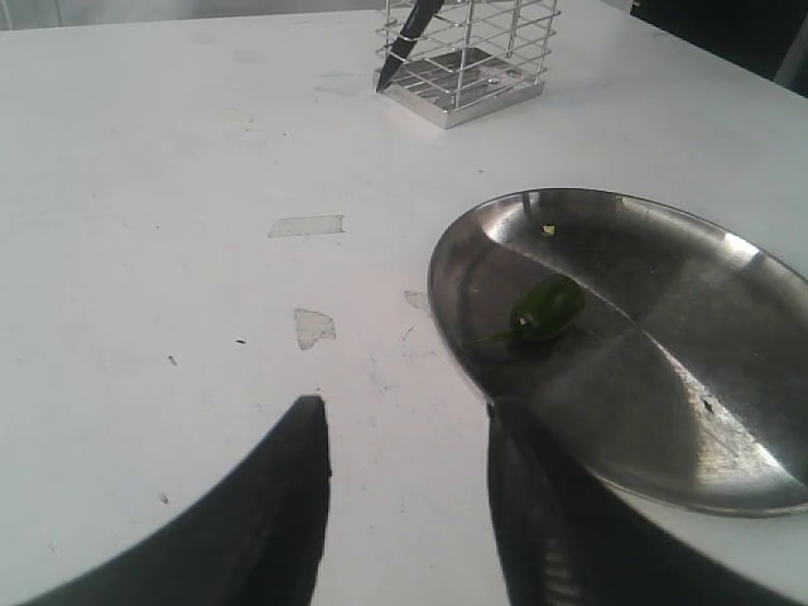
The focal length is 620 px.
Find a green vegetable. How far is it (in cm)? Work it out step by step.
Pixel: (543, 314)
Opposite edges: (515, 305), (546, 340)
Span in the image = sqrt((546 - 515)^2 + (340 - 305)^2) = 47 px
Real span: about 2.6 cm
Distance from the camera = focal length * real span / span in the image = 620 * 2.6 / 47 = 34.3 cm
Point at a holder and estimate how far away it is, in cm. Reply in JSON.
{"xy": [475, 63], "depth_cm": 62.6}
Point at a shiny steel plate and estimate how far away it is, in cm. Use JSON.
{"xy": [674, 385], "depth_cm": 33.9}
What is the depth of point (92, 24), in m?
0.700
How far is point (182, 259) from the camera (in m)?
0.368
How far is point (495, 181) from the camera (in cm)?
48.5
